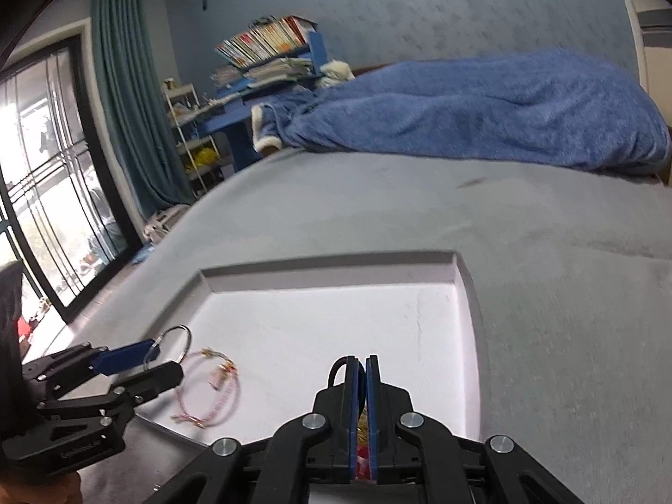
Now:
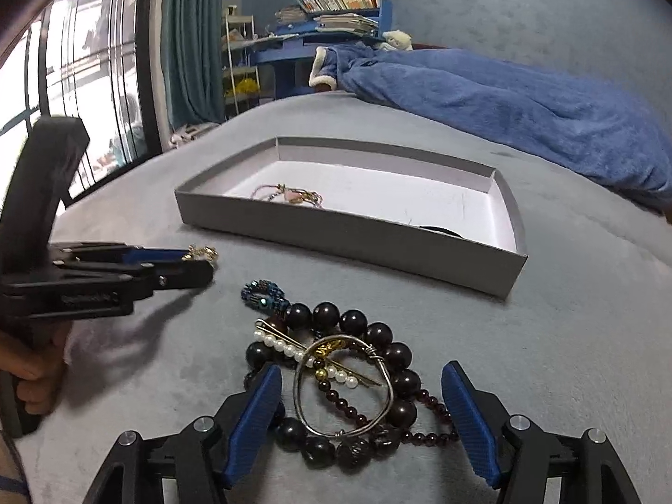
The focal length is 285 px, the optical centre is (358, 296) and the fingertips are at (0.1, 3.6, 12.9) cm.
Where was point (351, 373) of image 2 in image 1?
out of view
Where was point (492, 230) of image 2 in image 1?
[460, 365]
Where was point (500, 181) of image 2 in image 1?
[463, 271]
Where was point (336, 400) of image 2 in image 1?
out of view
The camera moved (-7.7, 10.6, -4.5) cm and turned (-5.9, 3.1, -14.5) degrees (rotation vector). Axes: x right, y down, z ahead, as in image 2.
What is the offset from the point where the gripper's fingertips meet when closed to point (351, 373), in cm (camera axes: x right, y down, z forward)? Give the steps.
Match in image 1: out of view, so can't triangulate
Depth by eye ≈ 13.5 cm
Right of the camera ≈ -0.4 cm
Down from the camera ≈ 3.8 cm
From the fingertips = (right, down, depth) − fingertips = (-0.4, 3.8, 13.5) − (0.1, 3.6, 12.9) = (-0.5, 0.2, 0.6) cm
Would closing now pinch that exact spot? maybe
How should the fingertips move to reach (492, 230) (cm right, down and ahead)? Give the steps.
Match in image 1: (460, 365)
Lens distortion: too large to triangulate
Depth by eye ≈ 24.2 cm
Right of the camera ≈ 12.6 cm
Down from the camera ≈ -6.2 cm
From the fingertips = (right, down, depth) − fingertips = (12.6, -6.2, 24.2) − (0.1, 3.6, 12.9) = (12.5, -9.8, 11.3) cm
Would closing now pinch that exact spot? no
